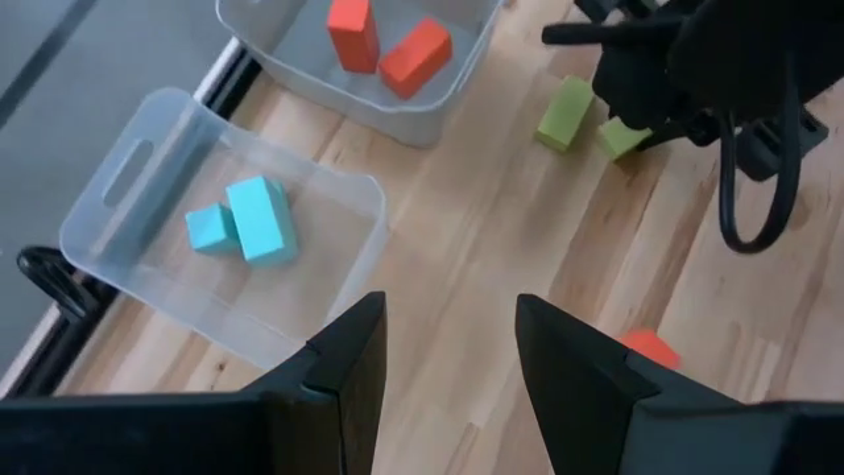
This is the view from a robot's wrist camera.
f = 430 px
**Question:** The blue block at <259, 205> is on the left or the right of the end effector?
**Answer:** Left.

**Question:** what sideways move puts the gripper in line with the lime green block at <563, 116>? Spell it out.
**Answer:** Right: four inches.

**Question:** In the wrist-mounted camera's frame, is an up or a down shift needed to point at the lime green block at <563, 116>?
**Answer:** Up.

